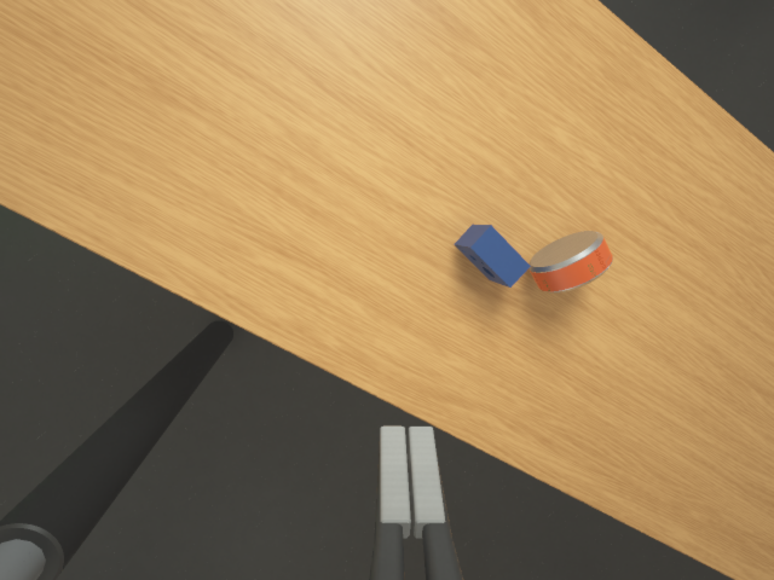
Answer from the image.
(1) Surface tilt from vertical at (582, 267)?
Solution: About 76 degrees
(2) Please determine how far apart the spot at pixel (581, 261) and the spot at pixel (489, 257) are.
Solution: About 4 inches
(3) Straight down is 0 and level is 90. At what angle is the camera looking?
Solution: About 13 degrees
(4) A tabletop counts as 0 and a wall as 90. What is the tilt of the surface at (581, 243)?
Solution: About 90 degrees
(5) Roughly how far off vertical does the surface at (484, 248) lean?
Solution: About 89 degrees
